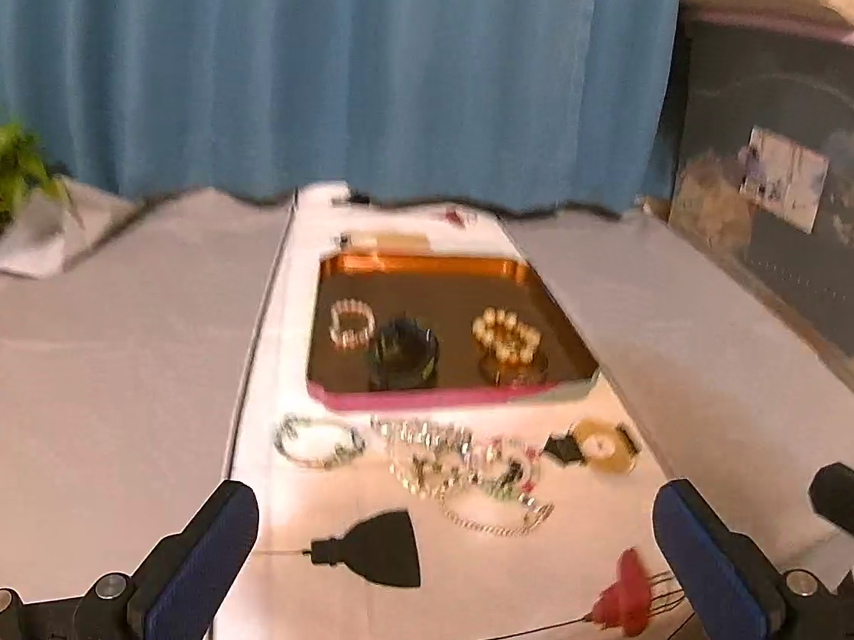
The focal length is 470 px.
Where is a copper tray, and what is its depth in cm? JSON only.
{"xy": [443, 292], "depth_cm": 52.5}
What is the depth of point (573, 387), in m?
0.380
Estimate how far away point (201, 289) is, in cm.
47.4
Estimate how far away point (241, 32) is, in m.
0.517
